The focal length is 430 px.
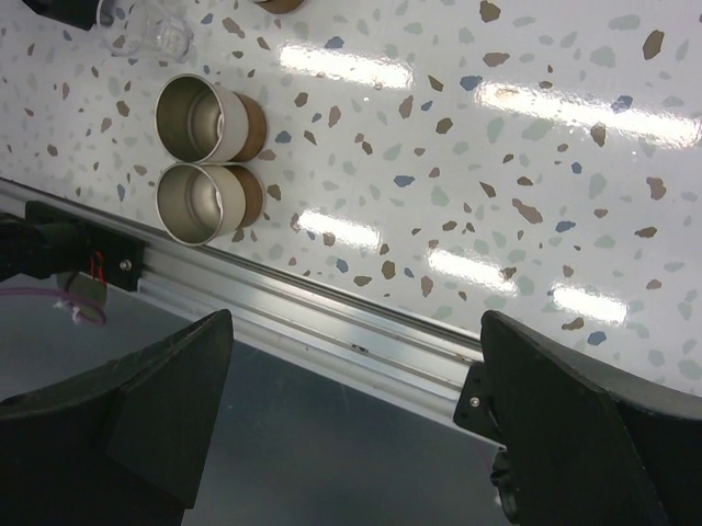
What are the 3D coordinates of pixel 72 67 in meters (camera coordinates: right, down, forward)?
(-0.350, -0.247, 0.520)

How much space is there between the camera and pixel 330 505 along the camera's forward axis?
0.505 metres

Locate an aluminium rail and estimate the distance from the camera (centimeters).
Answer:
(362, 318), 44.9 centimeters

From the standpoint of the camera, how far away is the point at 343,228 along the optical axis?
0.441 m

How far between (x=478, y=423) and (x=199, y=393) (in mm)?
361

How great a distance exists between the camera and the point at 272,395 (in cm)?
50.5

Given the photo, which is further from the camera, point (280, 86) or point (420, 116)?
point (280, 86)

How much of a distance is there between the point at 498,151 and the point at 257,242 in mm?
267

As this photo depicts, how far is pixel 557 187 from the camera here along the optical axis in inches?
14.47

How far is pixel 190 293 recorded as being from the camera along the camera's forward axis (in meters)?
0.520

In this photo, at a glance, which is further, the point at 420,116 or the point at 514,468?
the point at 420,116

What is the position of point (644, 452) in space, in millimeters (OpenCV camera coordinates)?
(43, 27, 64)

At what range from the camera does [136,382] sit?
8.6cm

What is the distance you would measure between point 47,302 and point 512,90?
0.659m

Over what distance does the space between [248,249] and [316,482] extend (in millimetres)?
285

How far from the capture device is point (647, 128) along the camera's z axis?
0.338m

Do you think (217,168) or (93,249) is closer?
(217,168)

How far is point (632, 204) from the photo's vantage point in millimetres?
351
